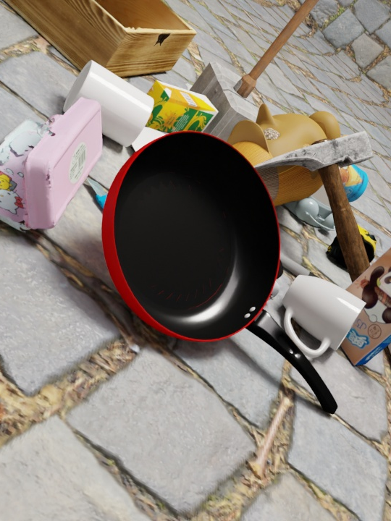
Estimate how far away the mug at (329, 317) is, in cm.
82.7
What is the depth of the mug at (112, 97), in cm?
87.1
